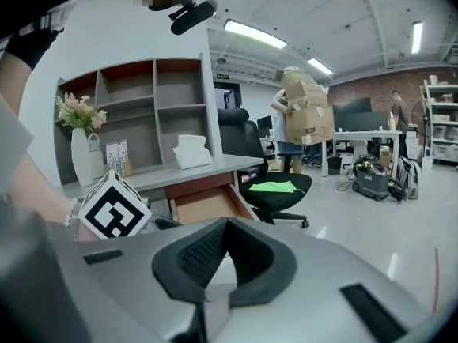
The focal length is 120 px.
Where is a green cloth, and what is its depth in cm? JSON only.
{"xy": [276, 185], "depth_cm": 75.9}
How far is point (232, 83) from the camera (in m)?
3.404
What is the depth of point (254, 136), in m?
1.150
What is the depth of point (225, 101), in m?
3.652
